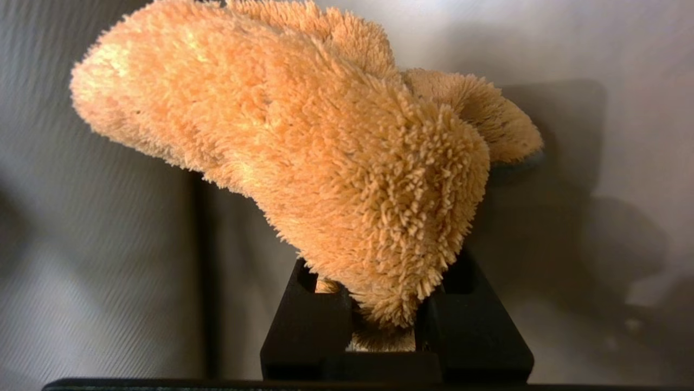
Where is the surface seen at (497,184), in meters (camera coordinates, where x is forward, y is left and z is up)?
(0.155, -0.066, 0.005)

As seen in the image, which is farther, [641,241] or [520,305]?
[520,305]

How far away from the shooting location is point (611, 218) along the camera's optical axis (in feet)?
0.436

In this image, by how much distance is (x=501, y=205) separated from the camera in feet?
0.514

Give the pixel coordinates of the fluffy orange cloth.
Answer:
(326,163)

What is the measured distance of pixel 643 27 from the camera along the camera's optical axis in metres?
0.108

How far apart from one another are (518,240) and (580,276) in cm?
2.8

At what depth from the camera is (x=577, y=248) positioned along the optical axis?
0.472ft

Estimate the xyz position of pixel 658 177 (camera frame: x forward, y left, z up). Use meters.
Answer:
(0.120, -0.108, 0.007)

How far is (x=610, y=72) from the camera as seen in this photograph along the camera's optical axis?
0.117 metres

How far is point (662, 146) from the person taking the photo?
0.381 ft

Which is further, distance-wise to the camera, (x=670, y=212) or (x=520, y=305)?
(x=520, y=305)

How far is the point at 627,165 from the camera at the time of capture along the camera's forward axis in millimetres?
124

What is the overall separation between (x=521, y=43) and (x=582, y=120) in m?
0.036

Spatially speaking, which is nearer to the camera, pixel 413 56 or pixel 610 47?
pixel 610 47

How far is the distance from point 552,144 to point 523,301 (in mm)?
78

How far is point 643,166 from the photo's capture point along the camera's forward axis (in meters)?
0.122

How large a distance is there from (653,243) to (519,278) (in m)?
0.053
